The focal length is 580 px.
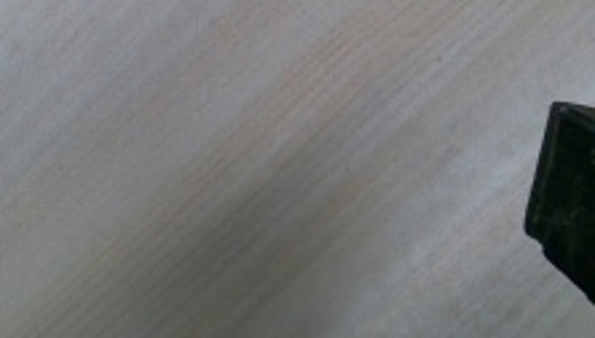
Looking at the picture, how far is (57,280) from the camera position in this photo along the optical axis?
14.1cm

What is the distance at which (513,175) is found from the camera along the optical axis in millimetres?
156

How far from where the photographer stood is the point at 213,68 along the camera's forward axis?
0.485 feet

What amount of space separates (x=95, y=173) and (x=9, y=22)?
0.151 ft

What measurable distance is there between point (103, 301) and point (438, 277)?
0.274 ft

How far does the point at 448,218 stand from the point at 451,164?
0.013 meters

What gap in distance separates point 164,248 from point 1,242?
0.137 ft

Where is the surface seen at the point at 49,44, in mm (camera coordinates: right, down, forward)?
(-64, -32, 143)

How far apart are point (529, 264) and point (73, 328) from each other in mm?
114

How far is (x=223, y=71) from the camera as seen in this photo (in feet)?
0.486

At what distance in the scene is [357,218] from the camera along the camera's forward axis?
151mm

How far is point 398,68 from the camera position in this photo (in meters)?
0.154

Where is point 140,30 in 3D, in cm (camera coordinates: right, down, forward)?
(-4.1, -3.6, 14.6)

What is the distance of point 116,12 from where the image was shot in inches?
5.71

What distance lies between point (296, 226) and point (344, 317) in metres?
0.025

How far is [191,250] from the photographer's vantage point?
146 mm

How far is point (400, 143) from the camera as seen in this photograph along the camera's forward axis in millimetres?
153

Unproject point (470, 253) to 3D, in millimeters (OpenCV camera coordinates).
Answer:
(42, 21, 154)
